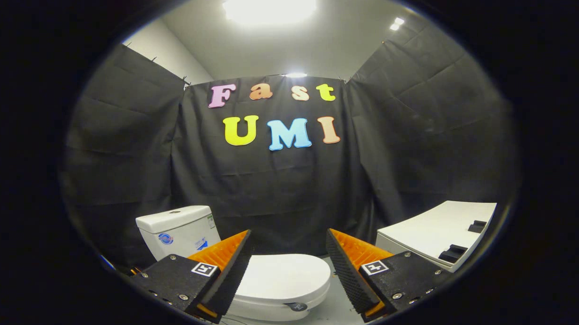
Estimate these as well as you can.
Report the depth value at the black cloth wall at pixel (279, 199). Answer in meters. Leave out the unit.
1.18

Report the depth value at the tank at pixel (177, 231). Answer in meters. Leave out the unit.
0.35

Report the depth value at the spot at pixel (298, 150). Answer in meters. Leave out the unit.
1.33

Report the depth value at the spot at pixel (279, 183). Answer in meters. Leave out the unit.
1.22

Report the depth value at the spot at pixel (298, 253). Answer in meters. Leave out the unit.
1.06

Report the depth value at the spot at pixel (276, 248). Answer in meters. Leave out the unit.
1.05

